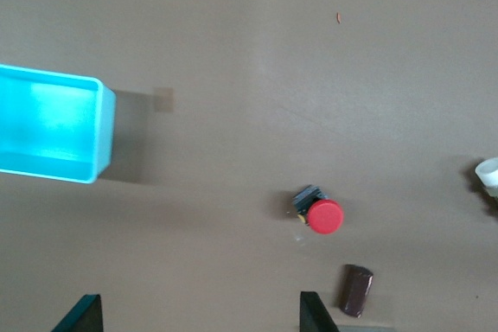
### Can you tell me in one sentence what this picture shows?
A view down onto a plain greyish-brown surface with a bright blue open box on the left, a few small objects including a round red one and a dark cylindrical one, a white item at the right edge, and dark gripper tips at the bottom.

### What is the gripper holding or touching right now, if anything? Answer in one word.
Nothing

### How far in the gripper's pointing direction does the cyan box at (32, 123) lie beyond the fingertips, in cm?
About 24.9 centimetres.

### vertical offset, wrist-cam image, gripper line to the cyan box at (32, 123)
[cm]
10.3 centimetres up.

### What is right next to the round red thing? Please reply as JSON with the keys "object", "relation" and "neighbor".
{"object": "round red thing", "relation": "next to", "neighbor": "small dark object"}

